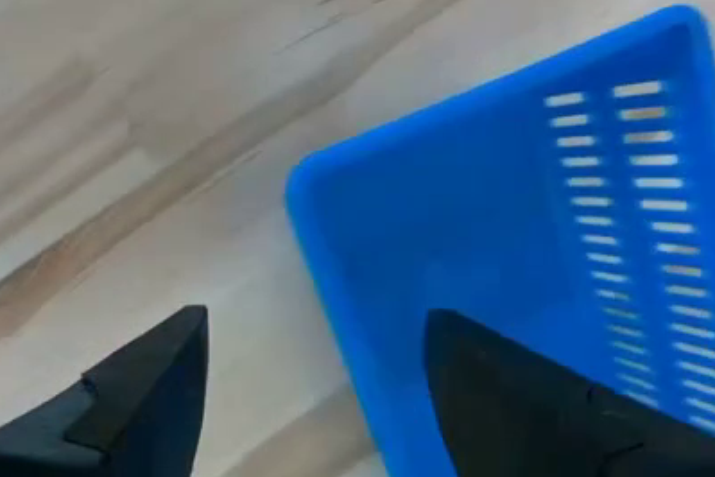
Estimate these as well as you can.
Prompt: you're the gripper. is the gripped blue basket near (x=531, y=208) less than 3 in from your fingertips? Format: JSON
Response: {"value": false}

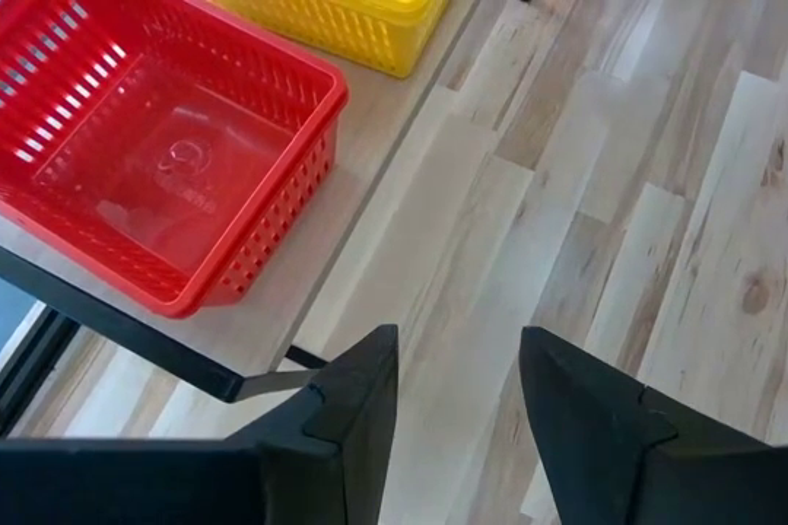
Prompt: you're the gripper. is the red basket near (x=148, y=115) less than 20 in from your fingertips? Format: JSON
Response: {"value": true}

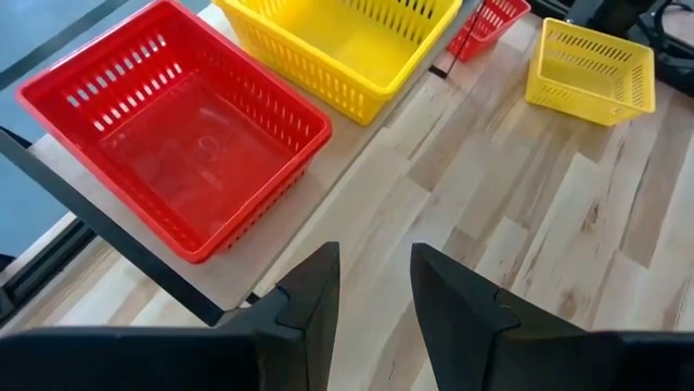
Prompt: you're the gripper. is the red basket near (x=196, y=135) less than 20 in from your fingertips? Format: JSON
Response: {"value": true}

